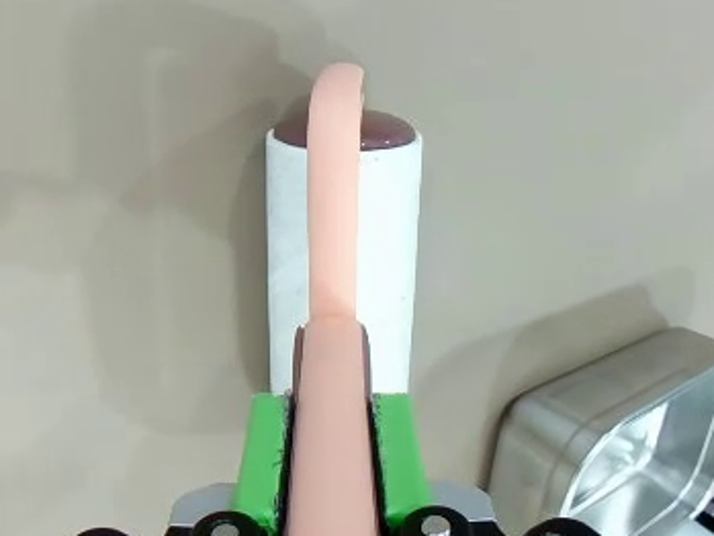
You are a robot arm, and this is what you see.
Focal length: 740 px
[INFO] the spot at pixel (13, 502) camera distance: 21.0 centimetres
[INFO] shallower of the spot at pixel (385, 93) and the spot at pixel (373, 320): The spot at pixel (373, 320)
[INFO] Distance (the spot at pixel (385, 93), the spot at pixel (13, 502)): 18.0 centimetres
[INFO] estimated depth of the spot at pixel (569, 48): 29.0 centimetres
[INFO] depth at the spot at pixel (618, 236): 35.8 centimetres
